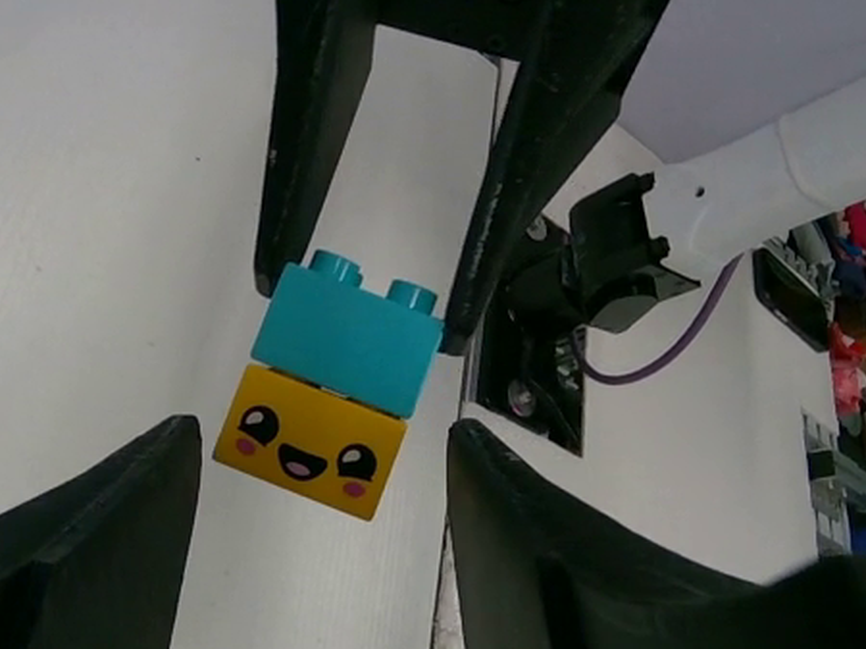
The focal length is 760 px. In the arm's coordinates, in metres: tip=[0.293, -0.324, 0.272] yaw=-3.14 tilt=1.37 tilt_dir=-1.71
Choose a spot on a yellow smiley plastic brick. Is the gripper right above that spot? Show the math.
Yellow smiley plastic brick: pixel (312, 443)
Spot straight below the gripper: (319, 432)
Gap right in the picture ≈ -0.008 m
Gap up in the picture ≈ -0.007 m
Picture right, in the arm's axes = (cos(yaw), sin(yaw)) = (cos(-3.14), sin(-3.14)) = (-1.000, -0.002)
Picture up, in the arm's axes = (-sin(yaw), cos(yaw)) = (0.002, -1.000)
Move = gap right * picture right + gap up * picture up = -0.008 * (-1.000, -0.002) + (-0.007) * (0.002, -1.000) = (0.008, 0.007) m
Goal = tip + move = (0.293, -0.324) + (0.008, 0.007) = (0.301, -0.317) m
Distance to move = sqrt(0.008^2 + 0.007^2) = 0.011 m
Lined up (within 0.02 m)? 0.011 < 0.02, so yes
